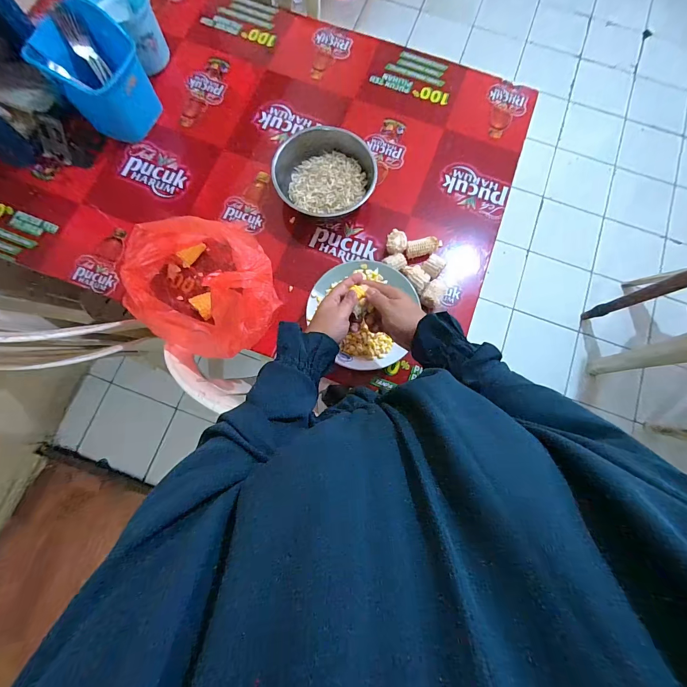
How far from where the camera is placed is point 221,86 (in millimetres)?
730

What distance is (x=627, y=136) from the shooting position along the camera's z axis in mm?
1605

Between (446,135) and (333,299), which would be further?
(446,135)

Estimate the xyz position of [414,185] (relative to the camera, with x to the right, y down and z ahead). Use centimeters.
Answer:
(15.3, -33.8, 69.1)

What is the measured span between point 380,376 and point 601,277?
142.3cm

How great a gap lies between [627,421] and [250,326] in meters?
1.557

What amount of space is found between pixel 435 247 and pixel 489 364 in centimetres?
33.5

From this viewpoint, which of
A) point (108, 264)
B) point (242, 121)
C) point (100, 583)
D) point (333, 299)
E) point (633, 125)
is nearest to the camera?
point (100, 583)

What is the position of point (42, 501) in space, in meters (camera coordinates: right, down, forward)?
(-1.112, 0.584, 1.195)

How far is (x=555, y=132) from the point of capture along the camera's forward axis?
159.3 centimetres

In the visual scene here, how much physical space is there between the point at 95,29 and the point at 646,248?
216.0cm

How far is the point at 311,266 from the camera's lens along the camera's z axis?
0.661m

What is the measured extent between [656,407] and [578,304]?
1.665 ft

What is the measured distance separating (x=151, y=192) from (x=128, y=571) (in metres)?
0.703

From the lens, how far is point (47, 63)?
1.882 feet

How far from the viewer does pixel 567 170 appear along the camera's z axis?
160.4 centimetres

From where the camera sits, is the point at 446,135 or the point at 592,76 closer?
the point at 446,135

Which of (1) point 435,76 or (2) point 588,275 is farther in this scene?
(2) point 588,275

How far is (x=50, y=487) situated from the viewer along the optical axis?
121.3cm

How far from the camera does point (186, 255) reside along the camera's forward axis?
623mm

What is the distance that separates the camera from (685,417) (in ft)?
4.273

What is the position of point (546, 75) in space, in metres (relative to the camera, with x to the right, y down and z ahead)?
(1.041, -1.381, 1.665)

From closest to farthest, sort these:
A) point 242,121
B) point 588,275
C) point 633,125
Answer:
point 242,121, point 588,275, point 633,125
